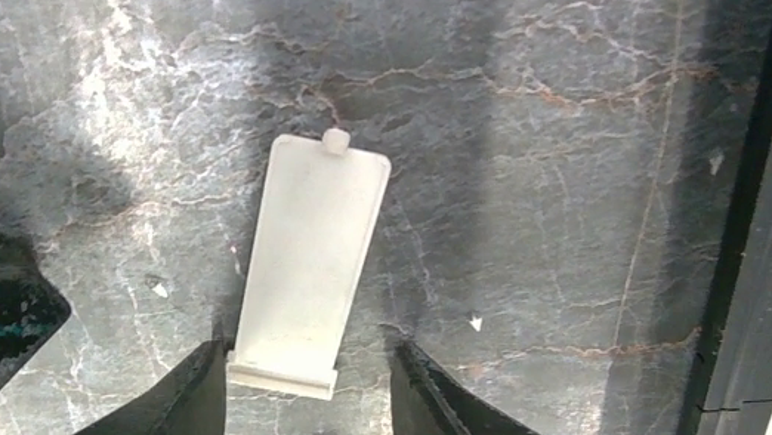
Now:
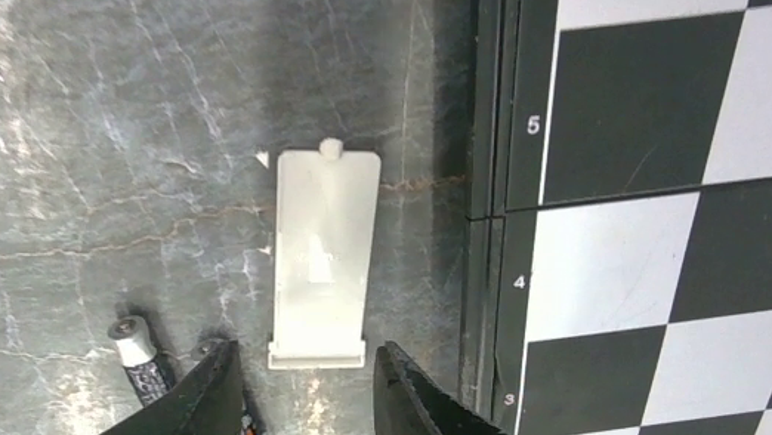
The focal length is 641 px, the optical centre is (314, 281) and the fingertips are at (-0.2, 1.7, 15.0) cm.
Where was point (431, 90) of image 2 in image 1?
[657, 266]
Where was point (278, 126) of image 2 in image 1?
[496, 295]
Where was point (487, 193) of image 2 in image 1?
[726, 386]
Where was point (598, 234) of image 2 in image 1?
out of view
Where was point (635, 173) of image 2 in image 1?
out of view
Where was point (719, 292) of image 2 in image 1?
out of view
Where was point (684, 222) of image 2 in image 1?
out of view
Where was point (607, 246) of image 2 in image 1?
out of view
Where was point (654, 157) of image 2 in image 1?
out of view
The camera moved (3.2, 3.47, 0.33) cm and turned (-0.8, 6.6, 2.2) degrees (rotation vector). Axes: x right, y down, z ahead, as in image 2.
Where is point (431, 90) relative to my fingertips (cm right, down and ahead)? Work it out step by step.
Match in image 1: (657, 266)
Lens distortion: small
Corrected for the turn = (657, 266) rotated by (0.8, -6.6, -2.2) degrees = (566, 247)
Disparity in y = 247 - 90 = 157 px
Pixels from centre = 247 - 281 = -34 px
Depth = (focal length × move down - pixels from centre × move ahead) / disparity = (641 × 3.47 - (-34) × 0.33) / 157 = (2224.27 - (-11.22)) / 157 = 2235.49 / 157 = 14.2 cm
Right of the camera = (x - centre x) × depth / focal length = (431 - 314) × 14.2 / 641 = 2.6 cm
Down from the camera = (y - centre y) × depth / focal length = (90 - 281) × 14.2 / 641 = -4.2 cm
Offset = (right, down, depth) - fingertips = (2.6, -4.2, 14.2) - (-0.2, 1.7, 15.0) = (2.8, -5.9, -0.8) cm
Between the fingers? no
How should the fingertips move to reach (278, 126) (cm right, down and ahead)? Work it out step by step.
Match in image 1: (496, 295)
Lens distortion: small
Corrected for the turn = (496, 295) rotated by (0.8, -6.6, -2.2) degrees = (419, 280)
Disparity in y = 280 - 126 = 154 px
Pixels from centre = 280 - 281 = -1 px
Depth = (focal length × move down - pixels from centre × move ahead) / disparity = (641 × 3.47 - (-1) × 0.33) / 154 = (2224.27 - (-0.33)) / 154 = 2224.6 / 154 = 14.4 cm
Right of the camera = (x - centre x) × depth / focal length = (278 - 314) × 14.4 / 641 = -0.8 cm
Down from the camera = (y - centre y) × depth / focal length = (126 - 281) × 14.4 / 641 = -3.5 cm
Offset = (right, down, depth) - fingertips = (-0.8, -3.5, 14.4) - (-0.2, 1.7, 15.0) = (-0.6, -5.2, -0.6) cm
Between the fingers? no
